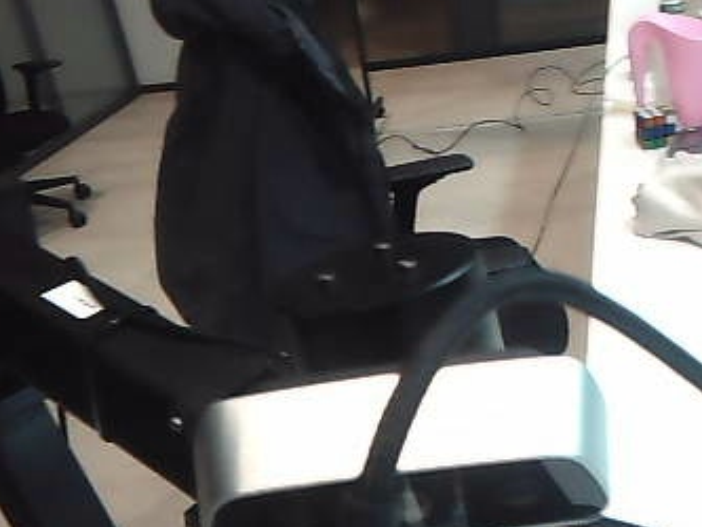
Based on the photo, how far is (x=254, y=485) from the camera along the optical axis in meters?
0.178

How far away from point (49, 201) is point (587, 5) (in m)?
2.631

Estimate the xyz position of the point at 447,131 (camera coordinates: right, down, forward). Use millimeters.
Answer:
(427, -580, 4217)

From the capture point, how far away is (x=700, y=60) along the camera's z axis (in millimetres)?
1517

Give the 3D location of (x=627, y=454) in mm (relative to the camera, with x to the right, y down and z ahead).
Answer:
(259, 180, 877)

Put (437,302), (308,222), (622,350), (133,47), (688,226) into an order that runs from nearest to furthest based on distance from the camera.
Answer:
(437,302), (622,350), (688,226), (308,222), (133,47)

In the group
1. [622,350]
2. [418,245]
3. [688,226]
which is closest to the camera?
[418,245]

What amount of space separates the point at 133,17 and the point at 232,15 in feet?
13.981

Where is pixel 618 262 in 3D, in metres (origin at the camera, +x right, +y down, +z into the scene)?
(0.353, -0.002, 1.238)

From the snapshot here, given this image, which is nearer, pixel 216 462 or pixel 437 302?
pixel 216 462

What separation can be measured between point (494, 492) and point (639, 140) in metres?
1.554

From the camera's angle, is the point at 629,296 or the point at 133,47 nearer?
the point at 629,296

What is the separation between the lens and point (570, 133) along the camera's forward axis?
12.916 feet

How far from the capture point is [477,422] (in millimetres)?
177

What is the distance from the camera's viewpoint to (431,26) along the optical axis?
480.5cm

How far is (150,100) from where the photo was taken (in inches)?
221.92

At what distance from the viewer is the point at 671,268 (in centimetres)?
119.2

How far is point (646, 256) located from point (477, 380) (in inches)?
44.25

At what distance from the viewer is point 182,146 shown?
169.6 centimetres

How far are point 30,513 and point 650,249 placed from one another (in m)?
0.935

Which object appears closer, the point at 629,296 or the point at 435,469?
the point at 435,469

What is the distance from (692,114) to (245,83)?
0.736 m

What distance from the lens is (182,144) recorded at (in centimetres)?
169.6
